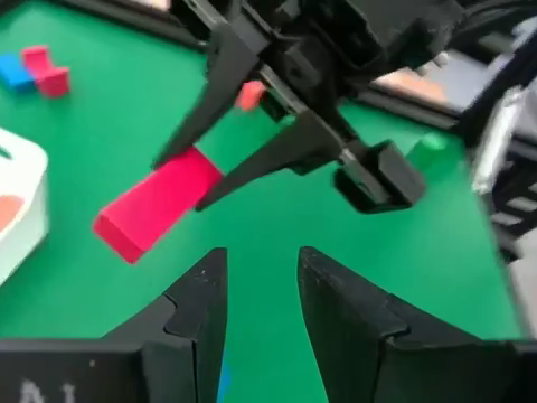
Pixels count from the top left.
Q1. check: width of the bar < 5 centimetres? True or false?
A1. true

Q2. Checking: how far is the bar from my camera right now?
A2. 16 centimetres from the camera.

